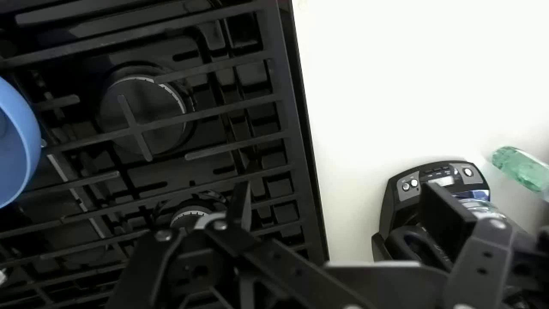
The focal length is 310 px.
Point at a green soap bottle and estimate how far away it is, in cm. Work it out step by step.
Position in the image: (521, 167)
Edge pixels: (517, 182), (534, 157)
Apparent size = sqrt((534 - 517)^2 + (182 - 157)^2) = 30 px
Physical size ≈ 4.1 cm
Distance from the camera = focal length * physical size / apparent size = 310 * 4.1 / 30 = 42.4 cm
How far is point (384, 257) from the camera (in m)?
0.533
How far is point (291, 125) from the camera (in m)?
0.404
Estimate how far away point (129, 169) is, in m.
0.445
